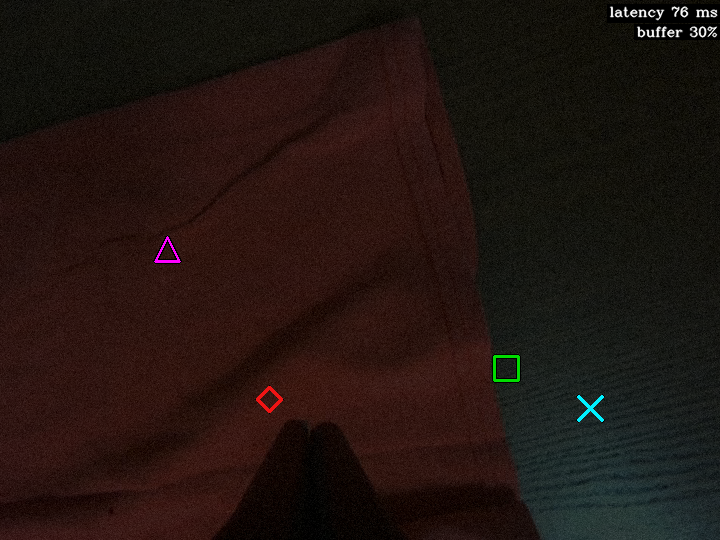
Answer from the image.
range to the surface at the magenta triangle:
20.0 cm.
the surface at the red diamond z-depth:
20.2 cm.
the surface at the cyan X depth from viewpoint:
21.0 cm.
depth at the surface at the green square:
20.8 cm.
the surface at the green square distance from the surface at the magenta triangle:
15.0 cm.
